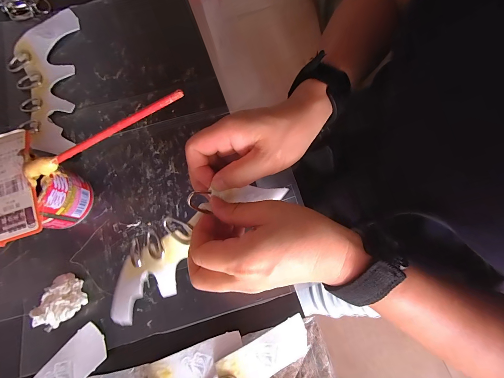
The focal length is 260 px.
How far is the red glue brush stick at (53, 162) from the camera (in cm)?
21.0
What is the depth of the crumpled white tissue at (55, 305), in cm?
25.4
